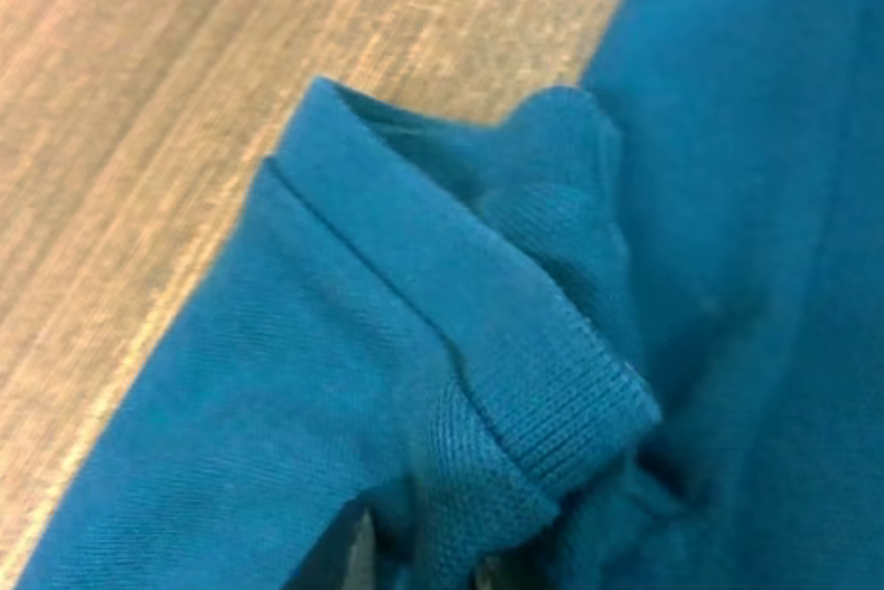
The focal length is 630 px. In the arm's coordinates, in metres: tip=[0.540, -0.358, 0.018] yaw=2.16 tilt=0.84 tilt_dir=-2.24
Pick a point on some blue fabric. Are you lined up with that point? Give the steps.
Blue fabric: pixel (629, 323)
Spot straight below the gripper: (418, 529)
Error right in the picture ≈ 0.034 m
Error up in the picture ≈ 0.031 m
Picture right, in the arm's axes = (cos(yaw), sin(yaw)) = (cos(2.16), sin(2.16)) = (-0.556, 0.831)
Picture up, in the arm's axes = (-sin(yaw), cos(yaw)) = (-0.831, -0.556)
Move = error right × picture right + error up × picture up = 0.034 × (-0.556, 0.831) + 0.031 × (-0.831, -0.556) = (-0.045, 0.011) m
Goal = tip + move = (0.540, -0.358) + (-0.045, 0.011) = (0.495, -0.347) m
Distance to move = √((-0.045)² + 0.011²) = 0.046 m
Lined up (within 0.02 m)? 0.046 ≥ 0.02, so no
